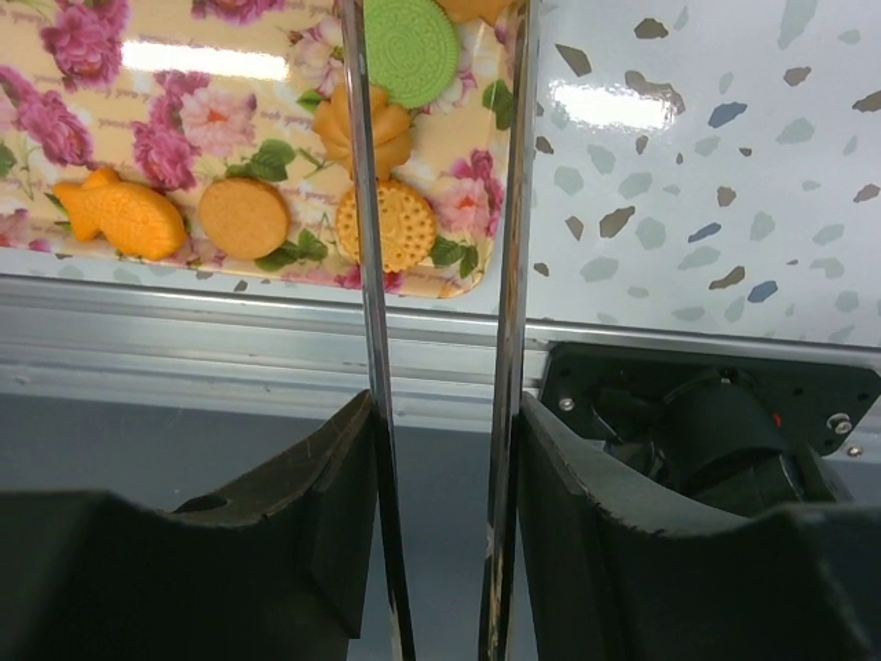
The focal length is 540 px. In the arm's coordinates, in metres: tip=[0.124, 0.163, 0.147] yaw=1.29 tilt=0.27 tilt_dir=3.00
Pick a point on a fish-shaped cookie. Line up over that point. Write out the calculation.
Fish-shaped cookie: pixel (139, 221)
Where the gripper would land: (459, 210)
Gap right in the image ≈ -0.149 m
Gap up in the image ≈ 0.001 m
Image right, in the arm's axes = (cos(yaw), sin(yaw)) = (cos(1.29), sin(1.29)) = (0.277, 0.961)
Image up, in the arm's axes = (-sin(yaw), cos(yaw)) = (-0.961, 0.277)
Move = gap right · image right + gap up · image up = -0.149 · (0.277, 0.961) + 0.001 · (-0.961, 0.277) = (-0.042, -0.143) m
New position = tip + move = (0.124, 0.163) + (-0.042, -0.143) = (0.082, 0.020) m
Distance to move = √((-0.042)² + (-0.143)²) = 0.149 m
Already lined up (within 0.02 m)? 0.149 ≥ 0.02, so no
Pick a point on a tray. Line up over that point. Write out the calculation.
Tray: pixel (175, 92)
Where the gripper would land: (459, 210)
Gap right in the image ≈ -0.124 m
Gap up in the image ≈ 0.054 m
Image right, in the arm's axes = (cos(yaw), sin(yaw)) = (cos(1.29), sin(1.29)) = (0.277, 0.961)
Image up, in the arm's axes = (-sin(yaw), cos(yaw)) = (-0.961, 0.277)
Move = gap right · image right + gap up · image up = -0.124 · (0.277, 0.961) + 0.054 · (-0.961, 0.277) = (-0.086, -0.104) m
New position = tip + move = (0.124, 0.163) + (-0.086, -0.104) = (0.038, 0.059) m
Distance to move = √((-0.086)² + (-0.104)²) = 0.135 m
Already lined up (within 0.02 m)? 0.135 ≥ 0.02, so no
